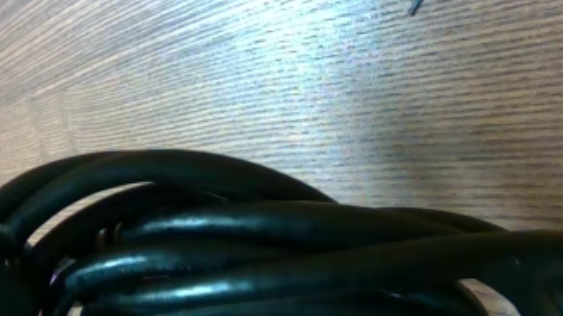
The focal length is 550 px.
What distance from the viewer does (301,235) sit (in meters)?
0.083

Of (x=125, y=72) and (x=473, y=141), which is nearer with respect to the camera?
(x=473, y=141)

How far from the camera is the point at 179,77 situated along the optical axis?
0.223 metres

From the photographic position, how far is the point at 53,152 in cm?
30.7

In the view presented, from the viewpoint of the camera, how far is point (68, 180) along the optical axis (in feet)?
0.313

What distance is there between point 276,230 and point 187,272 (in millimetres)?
16

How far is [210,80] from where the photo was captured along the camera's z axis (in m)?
0.212

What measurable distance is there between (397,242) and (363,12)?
3.91 inches

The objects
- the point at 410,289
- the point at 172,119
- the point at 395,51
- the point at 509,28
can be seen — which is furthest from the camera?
the point at 172,119

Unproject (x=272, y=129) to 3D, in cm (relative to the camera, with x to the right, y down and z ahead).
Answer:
(-0.3, -1.0, 19.7)

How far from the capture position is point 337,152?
0.595 ft

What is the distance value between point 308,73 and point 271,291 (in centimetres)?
11.2

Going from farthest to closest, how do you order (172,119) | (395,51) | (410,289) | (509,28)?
(172,119), (395,51), (509,28), (410,289)

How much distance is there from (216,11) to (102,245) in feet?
0.415

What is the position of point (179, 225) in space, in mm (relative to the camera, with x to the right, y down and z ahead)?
(-17, 11, 89)

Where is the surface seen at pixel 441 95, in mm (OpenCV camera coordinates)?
(44, -17, 155)

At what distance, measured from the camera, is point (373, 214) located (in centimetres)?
8.4

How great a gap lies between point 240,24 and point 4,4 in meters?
0.182

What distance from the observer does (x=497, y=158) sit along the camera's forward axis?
14.9 cm

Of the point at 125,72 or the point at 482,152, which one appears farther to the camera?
the point at 125,72

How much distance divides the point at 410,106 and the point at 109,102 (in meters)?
0.154

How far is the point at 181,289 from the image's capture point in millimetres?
85

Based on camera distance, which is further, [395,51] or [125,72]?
[125,72]
